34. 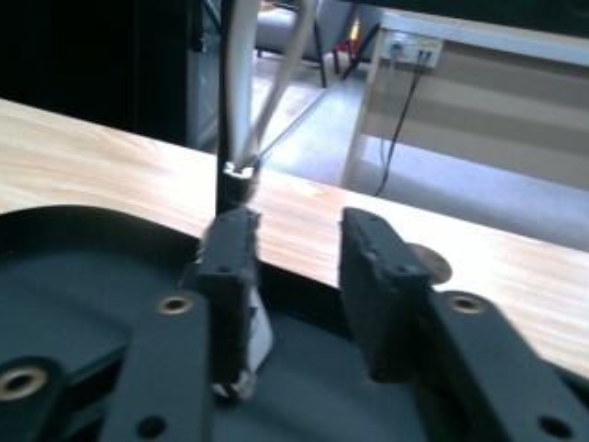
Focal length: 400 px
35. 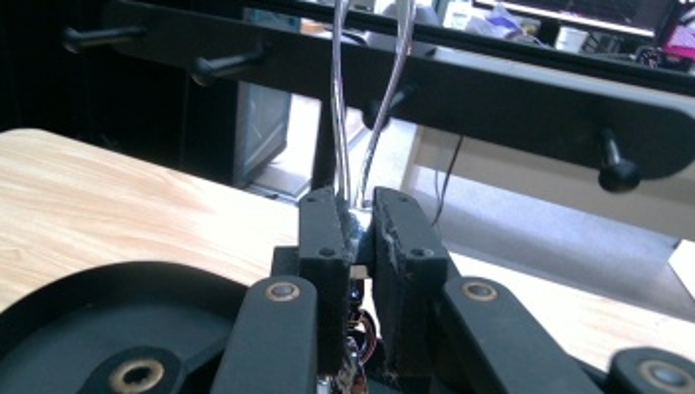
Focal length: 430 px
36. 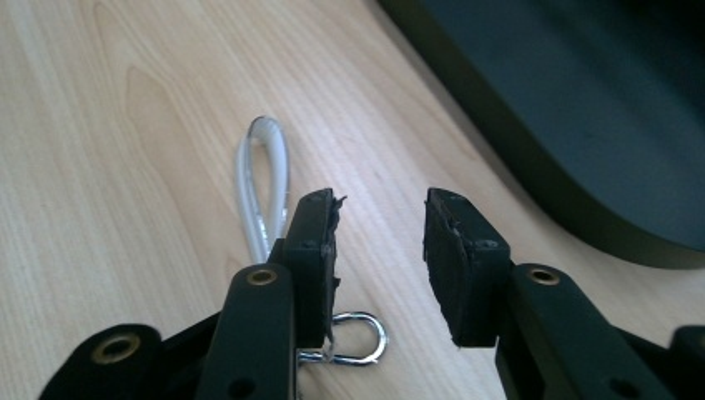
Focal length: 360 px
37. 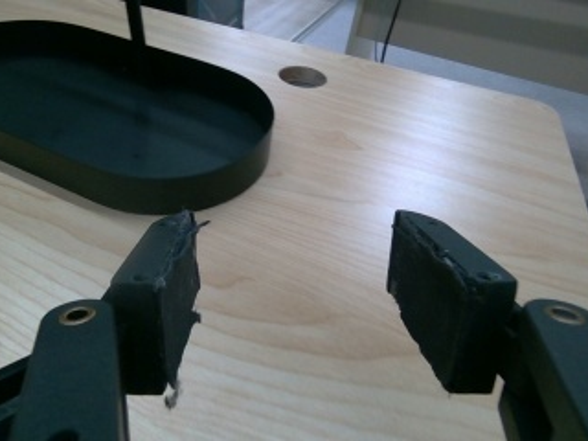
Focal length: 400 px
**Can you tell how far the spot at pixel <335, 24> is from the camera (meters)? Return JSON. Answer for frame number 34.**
{"result_m": 3.090}

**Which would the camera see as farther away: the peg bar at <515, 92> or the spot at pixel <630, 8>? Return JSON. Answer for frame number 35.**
{"result": "spot at pixel <630, 8>"}

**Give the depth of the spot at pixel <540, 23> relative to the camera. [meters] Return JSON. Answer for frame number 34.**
{"result_m": 0.112}

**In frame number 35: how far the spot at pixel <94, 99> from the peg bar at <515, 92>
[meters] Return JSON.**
{"result_m": 1.468}

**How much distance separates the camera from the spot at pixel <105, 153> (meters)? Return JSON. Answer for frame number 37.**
{"result_m": 0.273}

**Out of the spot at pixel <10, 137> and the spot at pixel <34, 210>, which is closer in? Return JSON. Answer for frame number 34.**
{"result": "spot at pixel <34, 210>"}

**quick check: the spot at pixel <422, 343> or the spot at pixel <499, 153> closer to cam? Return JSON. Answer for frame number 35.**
{"result": "spot at pixel <422, 343>"}

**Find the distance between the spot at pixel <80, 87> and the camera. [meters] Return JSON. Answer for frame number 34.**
{"result_m": 1.317}

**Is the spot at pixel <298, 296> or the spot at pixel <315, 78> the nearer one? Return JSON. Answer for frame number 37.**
{"result": "spot at pixel <298, 296>"}

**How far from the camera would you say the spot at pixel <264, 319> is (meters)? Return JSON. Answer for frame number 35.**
{"result_m": 0.063}

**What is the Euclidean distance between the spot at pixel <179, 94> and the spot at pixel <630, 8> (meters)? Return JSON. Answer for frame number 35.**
{"result_m": 1.741}

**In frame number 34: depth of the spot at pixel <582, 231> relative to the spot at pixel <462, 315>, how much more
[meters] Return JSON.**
{"result_m": 1.729}

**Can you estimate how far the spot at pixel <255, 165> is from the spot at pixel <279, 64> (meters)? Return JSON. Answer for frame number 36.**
{"result_m": 0.065}

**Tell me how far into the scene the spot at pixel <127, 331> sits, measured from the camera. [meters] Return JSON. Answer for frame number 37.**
{"result_m": 0.069}

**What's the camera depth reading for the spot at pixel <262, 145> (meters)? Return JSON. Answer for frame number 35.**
{"result_m": 1.837}

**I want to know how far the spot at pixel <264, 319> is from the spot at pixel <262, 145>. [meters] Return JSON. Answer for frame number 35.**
{"result_m": 1.826}

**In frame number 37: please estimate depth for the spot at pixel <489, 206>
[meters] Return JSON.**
{"result_m": 0.294}

